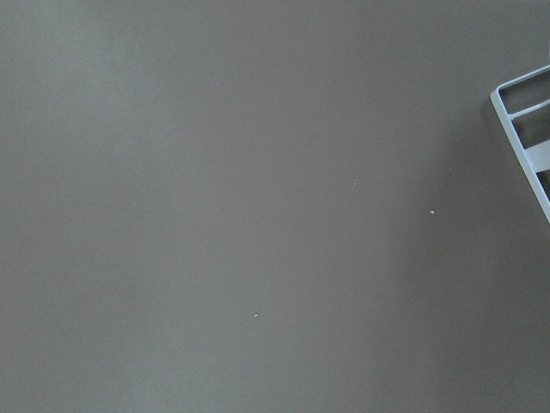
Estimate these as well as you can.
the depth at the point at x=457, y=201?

It's about 33.4 centimeters away.

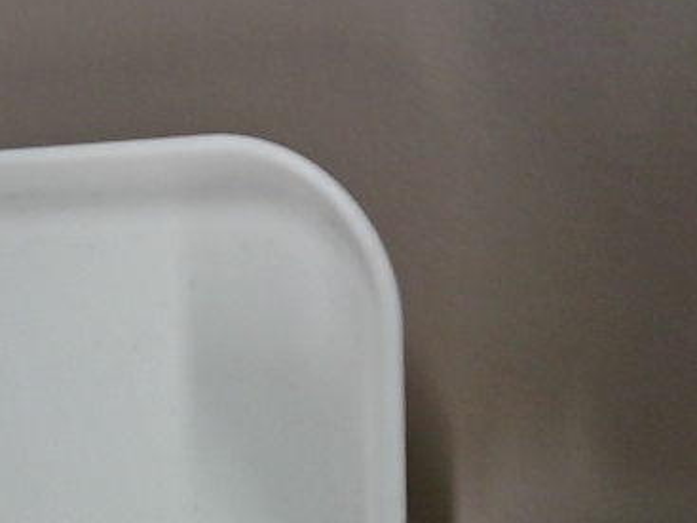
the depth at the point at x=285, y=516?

It's about 20.5 centimeters away.

